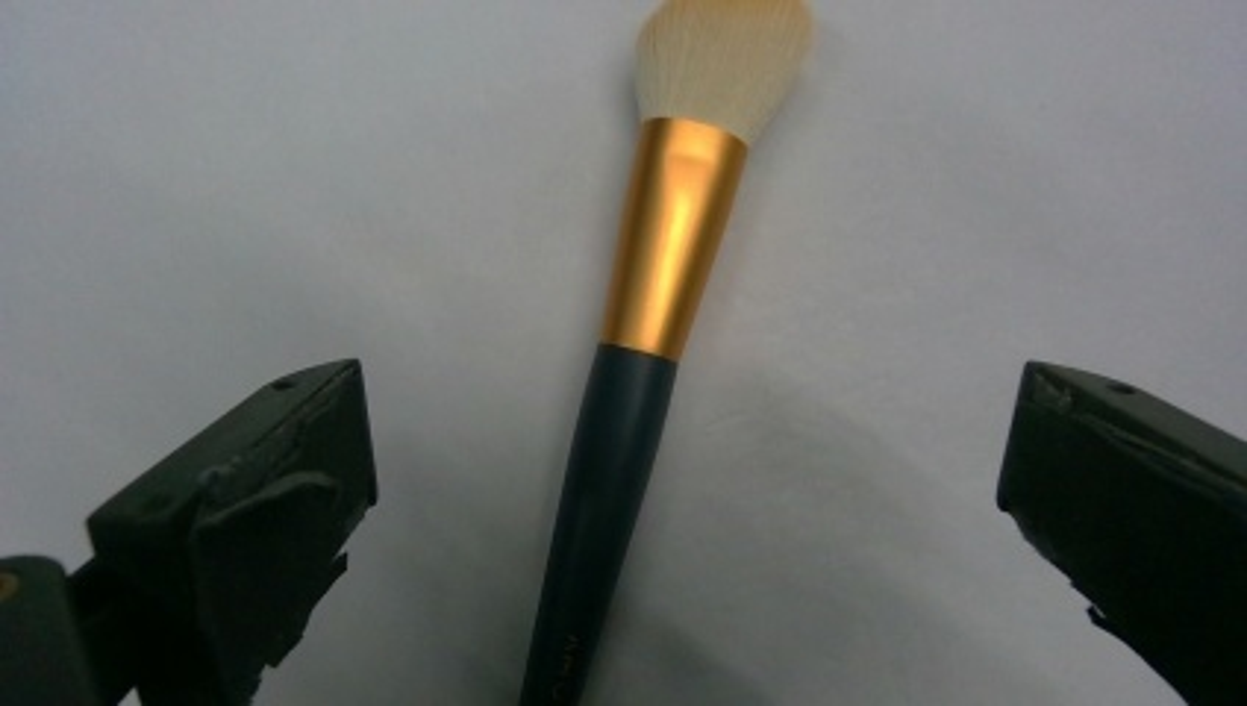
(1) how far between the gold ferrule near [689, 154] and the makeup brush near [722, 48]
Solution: 0.026 meters.
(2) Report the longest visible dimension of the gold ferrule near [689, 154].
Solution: 0.047 meters.
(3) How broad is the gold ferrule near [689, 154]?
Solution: 0.020 meters.
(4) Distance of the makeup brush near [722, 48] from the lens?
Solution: 0.133 meters.
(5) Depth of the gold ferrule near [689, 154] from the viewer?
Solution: 0.127 meters.
